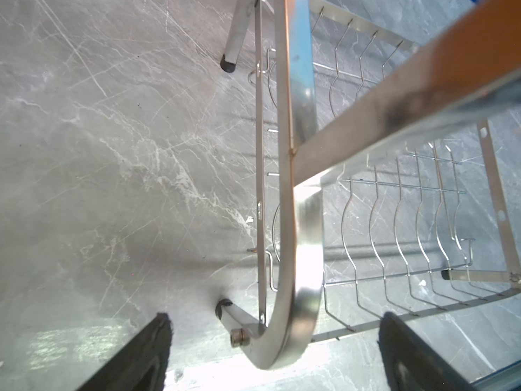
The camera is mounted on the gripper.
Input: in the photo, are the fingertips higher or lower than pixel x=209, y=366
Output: higher
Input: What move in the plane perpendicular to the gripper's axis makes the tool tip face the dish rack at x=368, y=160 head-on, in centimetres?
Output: 3.2 right, 6.0 up
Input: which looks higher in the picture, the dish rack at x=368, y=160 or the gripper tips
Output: the dish rack at x=368, y=160
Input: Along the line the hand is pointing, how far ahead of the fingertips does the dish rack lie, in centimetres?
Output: 1.8
